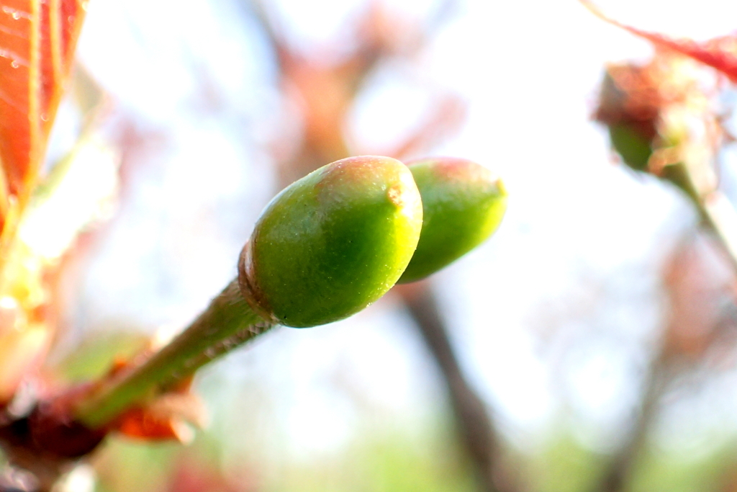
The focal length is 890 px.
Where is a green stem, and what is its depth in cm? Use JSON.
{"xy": [177, 359], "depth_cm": 5.4}
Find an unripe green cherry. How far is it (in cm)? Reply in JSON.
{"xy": [332, 241], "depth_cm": 4.3}
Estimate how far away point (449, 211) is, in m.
0.051
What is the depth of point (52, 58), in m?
0.053
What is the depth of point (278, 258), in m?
0.044
